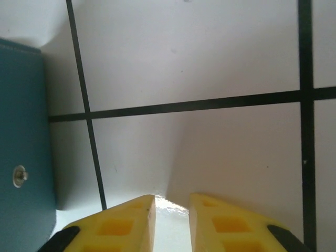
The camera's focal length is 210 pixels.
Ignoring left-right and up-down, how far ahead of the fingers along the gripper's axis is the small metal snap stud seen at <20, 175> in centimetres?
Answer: roughly 1.2cm
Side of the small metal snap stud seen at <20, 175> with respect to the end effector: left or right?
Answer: left
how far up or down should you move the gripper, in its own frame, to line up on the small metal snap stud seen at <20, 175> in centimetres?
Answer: 0.5cm up
